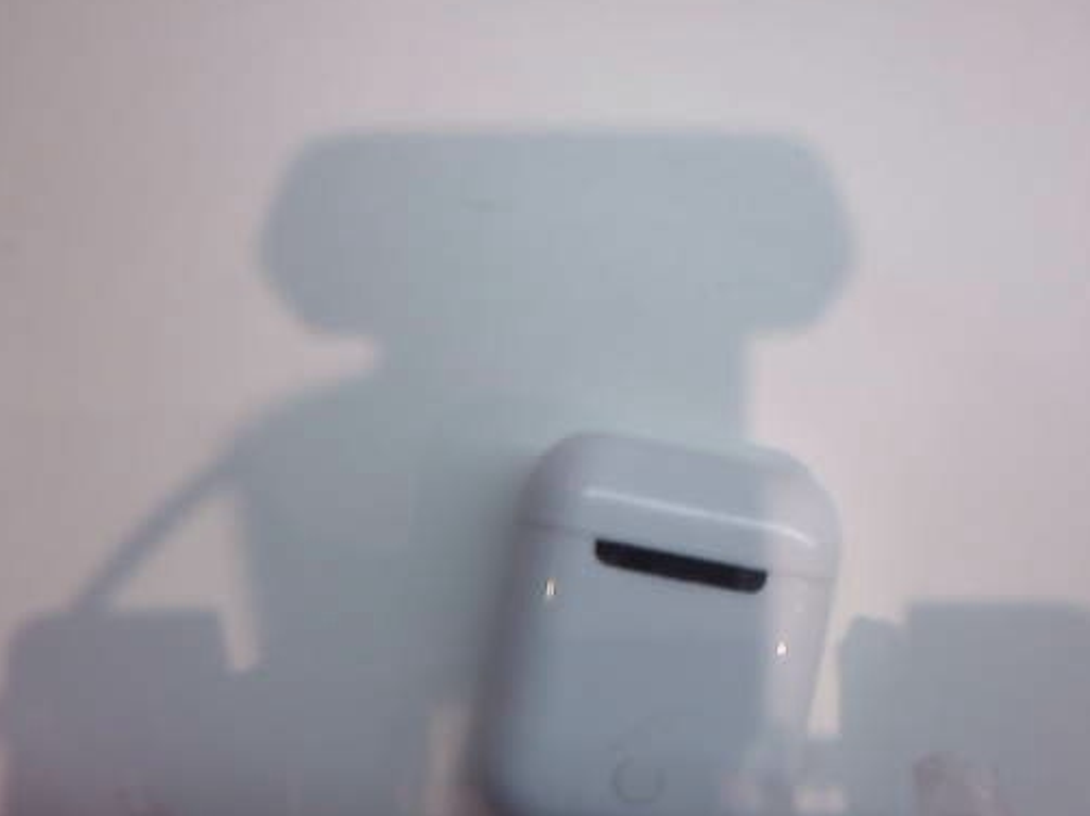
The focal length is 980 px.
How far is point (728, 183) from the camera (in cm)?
14.6
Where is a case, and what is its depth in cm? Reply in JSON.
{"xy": [661, 647], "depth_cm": 12.3}
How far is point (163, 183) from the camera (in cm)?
14.4
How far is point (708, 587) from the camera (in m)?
0.123
